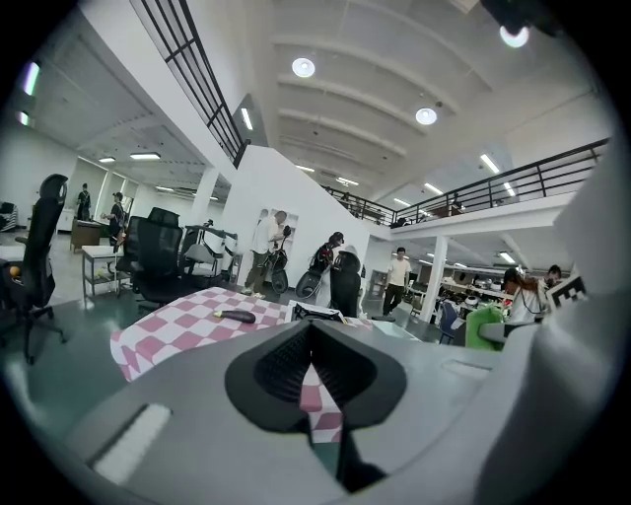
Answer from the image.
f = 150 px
Would you say point x=359, y=134 lies more than 8 feet from where the camera is? True or false?
true
In the actual world, point x=317, y=142 is how far from point x=222, y=337? Measure in feet.
25.5 feet
Tell me how far into the scene point x=317, y=142 sits, measured from the camera. Measure in feet.
19.8 feet
Estimate the real-world distance between point x=333, y=157 and point x=380, y=122. Measure in feet.
9.5 feet
Which sits further from the lens, point x=333, y=157 or point x=380, y=122?
point x=333, y=157
